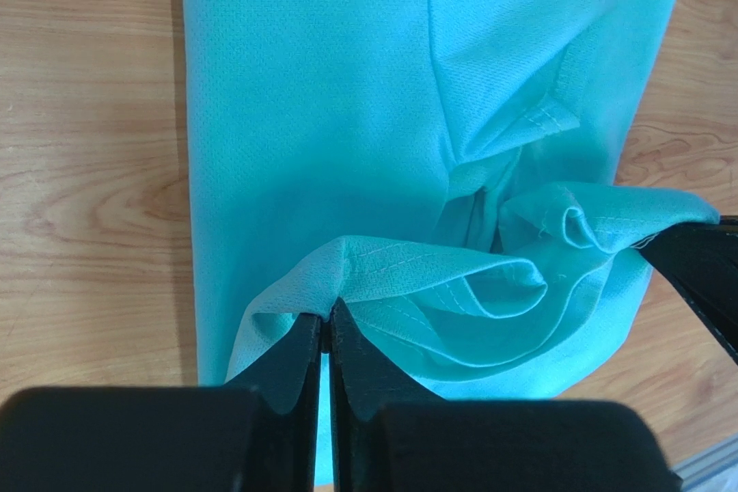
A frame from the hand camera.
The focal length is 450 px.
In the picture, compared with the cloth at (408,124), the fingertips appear lower.
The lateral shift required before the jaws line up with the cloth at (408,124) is 3.2 cm to the right.
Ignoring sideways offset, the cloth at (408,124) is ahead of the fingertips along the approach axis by 7.2 cm.
